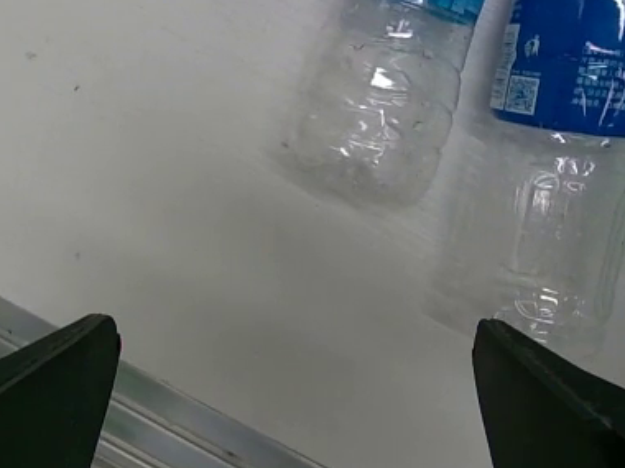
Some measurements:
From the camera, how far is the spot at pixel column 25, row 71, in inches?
approximately 13.0 in

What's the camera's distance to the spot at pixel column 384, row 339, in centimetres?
approximately 33.4 cm

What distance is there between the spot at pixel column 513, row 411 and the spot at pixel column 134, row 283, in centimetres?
approximately 26.7 cm

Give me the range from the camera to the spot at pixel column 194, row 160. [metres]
approximately 0.327 m

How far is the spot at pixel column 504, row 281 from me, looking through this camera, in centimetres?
approximately 31.6 cm

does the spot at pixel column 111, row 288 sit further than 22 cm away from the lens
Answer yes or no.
yes

